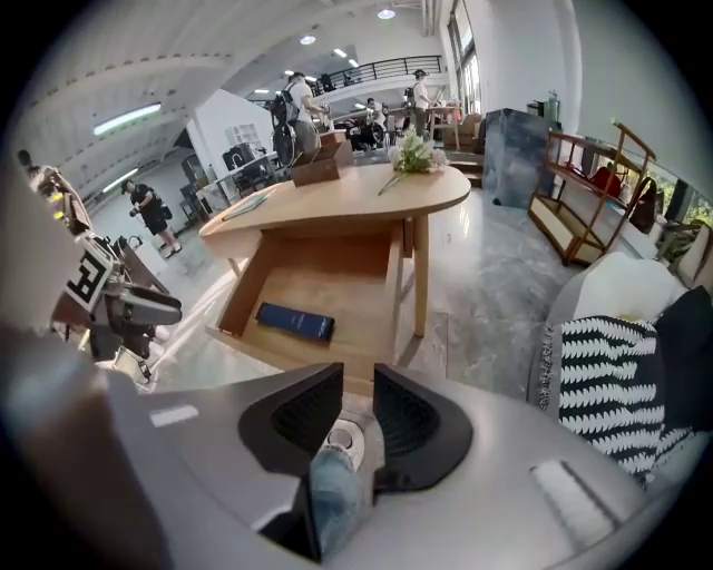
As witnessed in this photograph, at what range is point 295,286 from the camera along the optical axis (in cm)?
35.6

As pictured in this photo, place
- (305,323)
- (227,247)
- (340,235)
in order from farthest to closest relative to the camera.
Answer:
(227,247) → (340,235) → (305,323)

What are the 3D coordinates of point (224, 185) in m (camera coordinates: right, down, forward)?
(-3.066, -2.203, 2.908)

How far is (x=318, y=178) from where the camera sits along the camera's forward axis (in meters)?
0.507

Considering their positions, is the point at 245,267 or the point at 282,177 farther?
the point at 282,177

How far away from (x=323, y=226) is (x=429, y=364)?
49.8cm

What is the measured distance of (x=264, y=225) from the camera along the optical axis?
33.2 centimetres

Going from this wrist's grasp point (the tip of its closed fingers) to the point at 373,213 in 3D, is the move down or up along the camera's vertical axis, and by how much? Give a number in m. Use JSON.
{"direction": "up", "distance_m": 0.158}

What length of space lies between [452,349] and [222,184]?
4.824m

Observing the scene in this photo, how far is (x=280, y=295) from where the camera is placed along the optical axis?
1.167 ft

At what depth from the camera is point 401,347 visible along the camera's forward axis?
0.523 meters

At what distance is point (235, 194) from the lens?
3.127m

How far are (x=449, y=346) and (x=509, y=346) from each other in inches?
8.60

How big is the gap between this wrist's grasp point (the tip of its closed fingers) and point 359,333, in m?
0.168

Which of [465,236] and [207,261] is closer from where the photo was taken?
[465,236]

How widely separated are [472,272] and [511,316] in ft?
0.859

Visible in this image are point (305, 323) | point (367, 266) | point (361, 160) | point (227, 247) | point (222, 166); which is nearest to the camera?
point (305, 323)

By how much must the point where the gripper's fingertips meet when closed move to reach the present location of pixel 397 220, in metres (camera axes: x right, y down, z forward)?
(0.076, -0.162, 0.181)

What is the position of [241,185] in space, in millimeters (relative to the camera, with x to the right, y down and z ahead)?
(-2547, -2090, 2902)

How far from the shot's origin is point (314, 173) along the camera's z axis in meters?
0.495

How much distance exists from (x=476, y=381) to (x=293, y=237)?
2.197ft

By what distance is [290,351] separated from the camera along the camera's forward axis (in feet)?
0.927

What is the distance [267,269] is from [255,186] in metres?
3.638

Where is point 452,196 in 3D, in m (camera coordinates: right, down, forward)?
(0.163, -0.148, 0.251)

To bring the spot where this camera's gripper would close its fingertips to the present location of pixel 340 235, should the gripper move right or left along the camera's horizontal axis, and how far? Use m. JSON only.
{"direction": "left", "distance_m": 0.037}

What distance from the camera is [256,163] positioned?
2.360m

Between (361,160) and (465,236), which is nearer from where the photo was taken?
(465,236)
